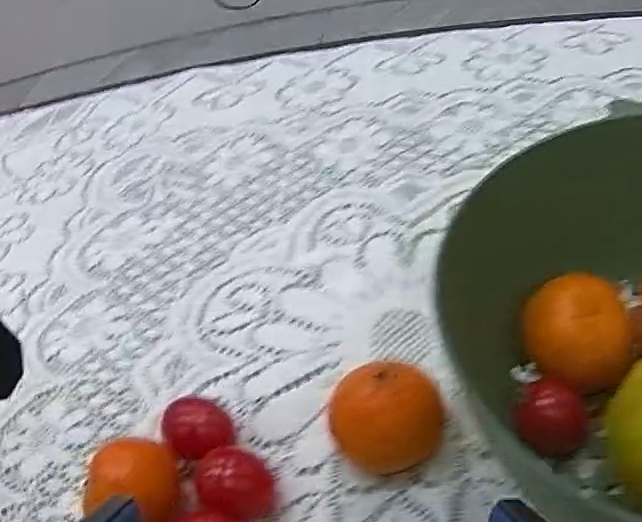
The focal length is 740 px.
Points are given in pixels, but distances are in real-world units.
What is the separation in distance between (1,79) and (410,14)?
114.8cm

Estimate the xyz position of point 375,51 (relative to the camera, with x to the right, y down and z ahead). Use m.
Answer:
(0.042, -0.165, 0.572)

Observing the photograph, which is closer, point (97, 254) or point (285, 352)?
point (285, 352)

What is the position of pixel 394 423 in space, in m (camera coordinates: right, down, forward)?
(0.027, 0.059, 0.271)

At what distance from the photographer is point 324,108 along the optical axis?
0.521 m

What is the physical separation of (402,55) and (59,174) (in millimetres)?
275

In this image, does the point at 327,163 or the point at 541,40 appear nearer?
the point at 327,163

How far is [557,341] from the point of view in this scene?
27.4cm

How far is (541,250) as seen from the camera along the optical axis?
11.73 inches

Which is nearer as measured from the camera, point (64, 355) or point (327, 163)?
point (64, 355)

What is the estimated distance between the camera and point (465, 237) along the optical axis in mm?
268

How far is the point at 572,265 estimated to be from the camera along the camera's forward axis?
30.7 centimetres

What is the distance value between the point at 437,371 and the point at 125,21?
1.720 m

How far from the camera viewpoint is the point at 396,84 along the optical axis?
52.5 centimetres

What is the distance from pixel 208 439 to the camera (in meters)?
0.295

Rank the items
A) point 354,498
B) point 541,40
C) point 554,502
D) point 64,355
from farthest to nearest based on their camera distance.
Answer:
point 541,40
point 64,355
point 354,498
point 554,502

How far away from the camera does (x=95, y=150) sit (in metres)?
0.562

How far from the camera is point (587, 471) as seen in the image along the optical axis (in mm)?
258

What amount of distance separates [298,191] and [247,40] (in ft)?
4.440

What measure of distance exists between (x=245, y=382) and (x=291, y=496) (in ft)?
0.225

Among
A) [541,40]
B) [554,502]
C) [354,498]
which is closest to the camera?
[554,502]

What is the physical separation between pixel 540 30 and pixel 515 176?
12.29 inches

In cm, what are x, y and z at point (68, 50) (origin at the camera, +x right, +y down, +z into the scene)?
(-66.8, -57.2, 187.5)
